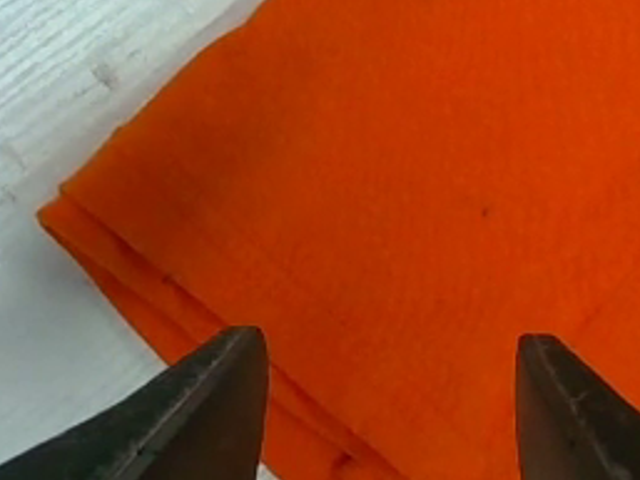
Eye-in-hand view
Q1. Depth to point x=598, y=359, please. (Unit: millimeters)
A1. 291 millimeters

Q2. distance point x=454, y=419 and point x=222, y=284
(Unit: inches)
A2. 3.1 inches

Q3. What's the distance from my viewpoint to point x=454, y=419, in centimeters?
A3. 27.8 centimeters

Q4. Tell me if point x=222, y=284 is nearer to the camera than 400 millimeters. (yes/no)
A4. Yes

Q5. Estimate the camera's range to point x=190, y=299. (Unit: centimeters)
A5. 25.5 centimeters

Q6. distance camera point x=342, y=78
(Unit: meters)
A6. 0.259 meters

